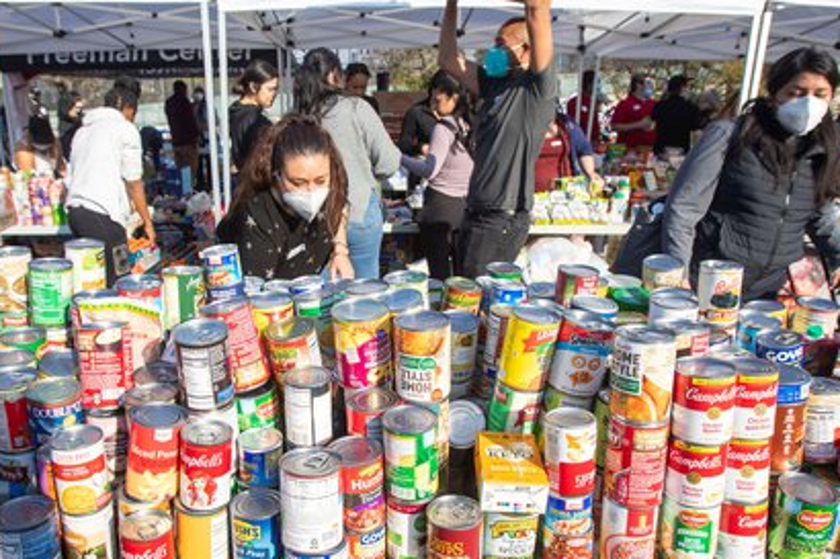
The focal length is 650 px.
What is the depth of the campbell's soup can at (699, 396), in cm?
121.6
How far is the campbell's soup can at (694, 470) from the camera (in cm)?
124.4
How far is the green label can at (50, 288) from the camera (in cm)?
186.7
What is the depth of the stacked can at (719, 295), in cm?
185.3
